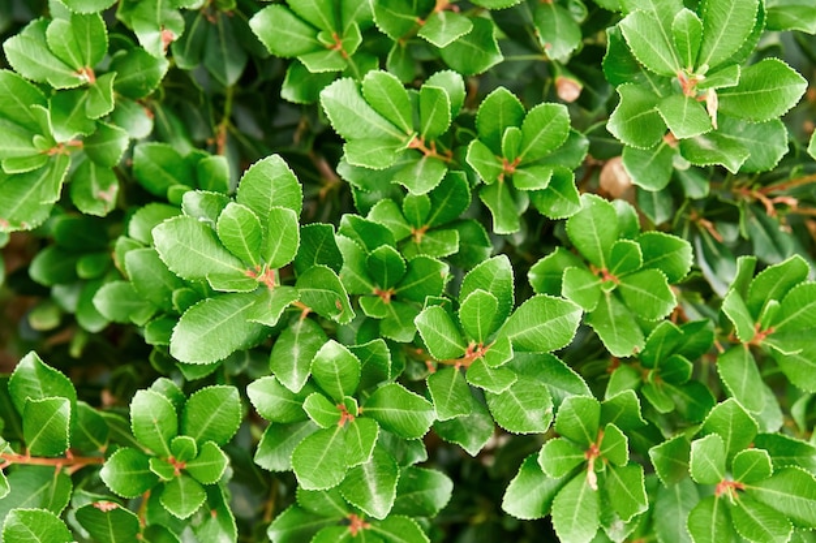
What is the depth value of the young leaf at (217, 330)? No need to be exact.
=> 59 centimeters
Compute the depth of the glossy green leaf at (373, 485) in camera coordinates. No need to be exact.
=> 59 centimeters
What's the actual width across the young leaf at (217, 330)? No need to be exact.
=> 3 centimeters
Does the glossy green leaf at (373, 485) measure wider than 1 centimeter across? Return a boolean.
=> True
